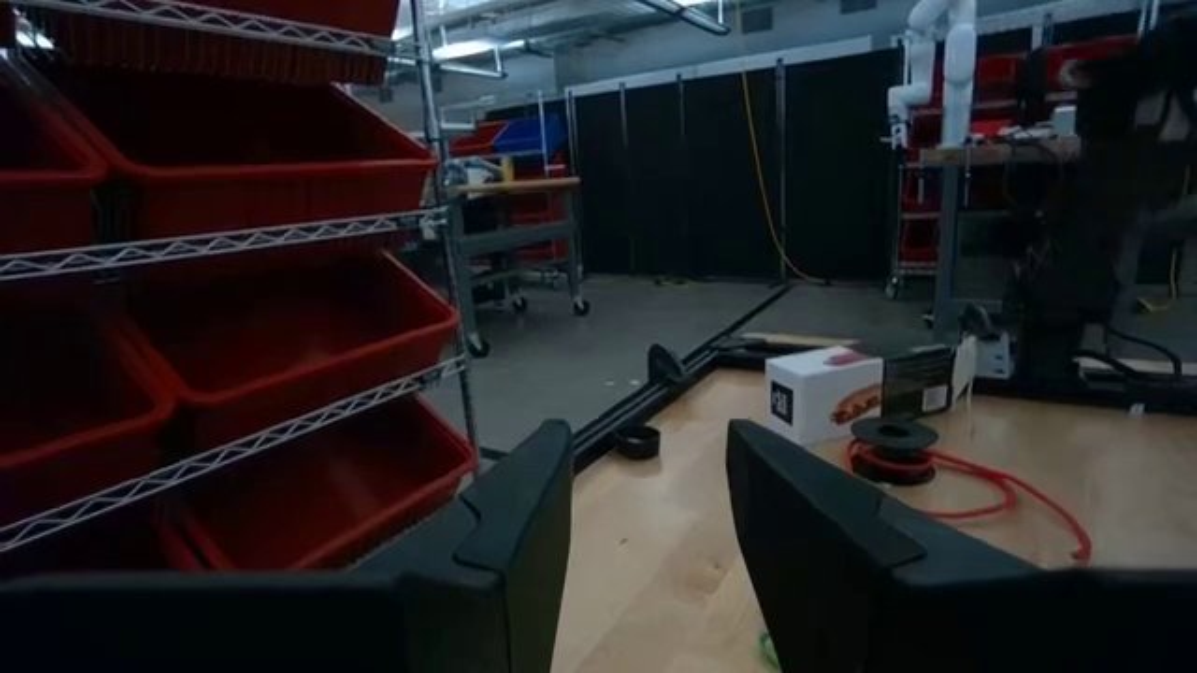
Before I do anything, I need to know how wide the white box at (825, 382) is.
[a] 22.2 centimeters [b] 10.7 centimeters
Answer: b
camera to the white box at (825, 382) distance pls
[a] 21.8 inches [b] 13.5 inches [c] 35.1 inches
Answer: a
